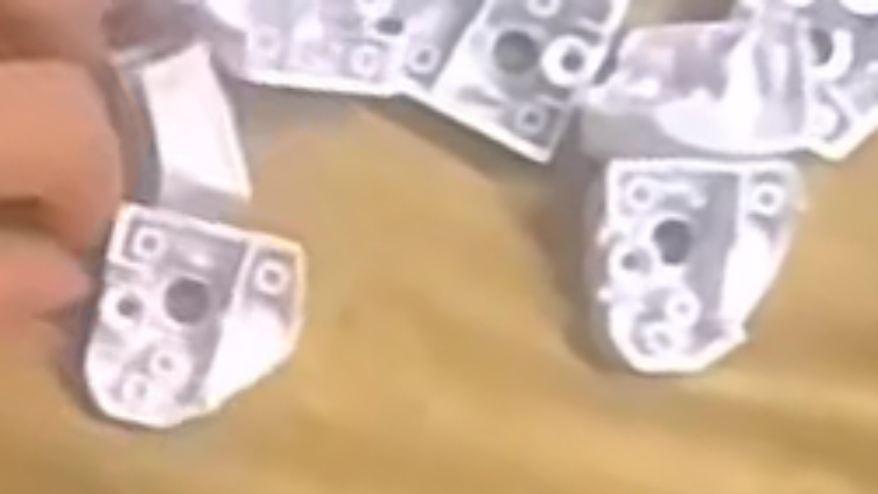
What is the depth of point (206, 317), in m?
0.341
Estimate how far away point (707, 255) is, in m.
0.339
